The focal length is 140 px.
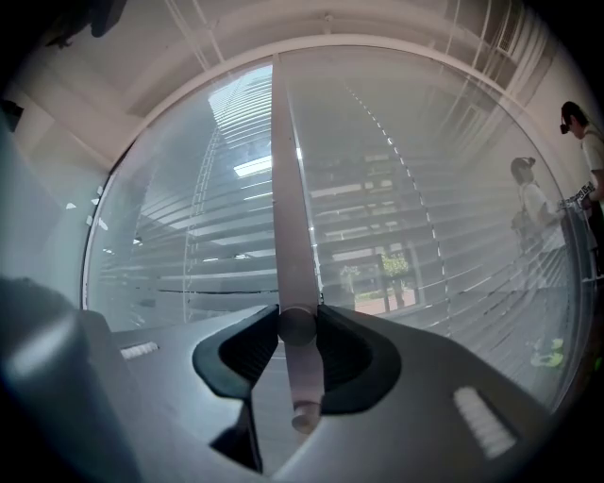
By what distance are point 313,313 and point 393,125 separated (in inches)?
11.10

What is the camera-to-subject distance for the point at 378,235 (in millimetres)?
138

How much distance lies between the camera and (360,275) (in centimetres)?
13.3

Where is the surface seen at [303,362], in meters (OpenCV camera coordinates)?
(0.004, 0.102, 0.092)

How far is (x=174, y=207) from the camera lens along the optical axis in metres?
0.224

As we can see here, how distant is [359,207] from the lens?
150mm

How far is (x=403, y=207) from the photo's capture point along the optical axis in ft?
0.456

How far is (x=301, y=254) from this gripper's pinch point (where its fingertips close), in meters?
0.039

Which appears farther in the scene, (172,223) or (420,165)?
(172,223)

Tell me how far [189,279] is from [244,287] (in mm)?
97

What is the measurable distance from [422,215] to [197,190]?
1.094ft

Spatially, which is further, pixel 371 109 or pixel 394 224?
pixel 371 109

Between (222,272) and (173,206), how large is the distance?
0.193 meters

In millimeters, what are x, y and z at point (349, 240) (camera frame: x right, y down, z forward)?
(54, 6, 144)

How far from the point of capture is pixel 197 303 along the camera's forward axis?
0.521 feet

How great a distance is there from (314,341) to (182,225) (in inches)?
9.99

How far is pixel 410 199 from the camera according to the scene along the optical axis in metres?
0.139

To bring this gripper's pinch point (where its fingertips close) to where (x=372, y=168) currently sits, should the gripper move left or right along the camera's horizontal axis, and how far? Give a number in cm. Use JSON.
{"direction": "right", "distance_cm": 10.0}

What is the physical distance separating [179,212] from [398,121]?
414 mm

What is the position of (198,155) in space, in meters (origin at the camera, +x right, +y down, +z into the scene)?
(-0.214, -0.171, 0.247)

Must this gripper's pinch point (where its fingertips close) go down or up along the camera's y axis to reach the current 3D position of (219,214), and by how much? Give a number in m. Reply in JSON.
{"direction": "up", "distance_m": 0.082}

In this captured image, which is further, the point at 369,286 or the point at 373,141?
the point at 373,141

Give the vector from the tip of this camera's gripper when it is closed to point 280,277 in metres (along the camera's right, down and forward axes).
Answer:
(-0.007, -0.019, 0.003)

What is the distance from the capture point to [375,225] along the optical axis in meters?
0.142

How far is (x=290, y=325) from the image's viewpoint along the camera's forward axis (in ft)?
0.316
